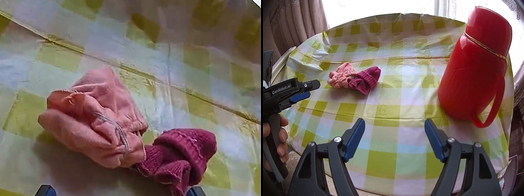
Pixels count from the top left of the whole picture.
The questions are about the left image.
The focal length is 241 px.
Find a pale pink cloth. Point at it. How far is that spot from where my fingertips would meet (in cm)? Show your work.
Where the fingertips would meet: at (119, 189), depth ≈ 13.1 cm
Pale pink cloth: at (93, 123), depth ≈ 19.5 cm
Forward = object depth − fingertip depth = 19.5 − 13.1 = 6.4 cm
Right of the fingertips ≈ -2.1 cm
Down from the fingertips ≈ -3.8 cm
Total distance = √(forward² + right² + down²) = √(6.4² + (-2.1)² + (-3.8)²) = 7.7 cm
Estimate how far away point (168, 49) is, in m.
0.40
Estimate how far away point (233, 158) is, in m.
0.33
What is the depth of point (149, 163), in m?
0.23
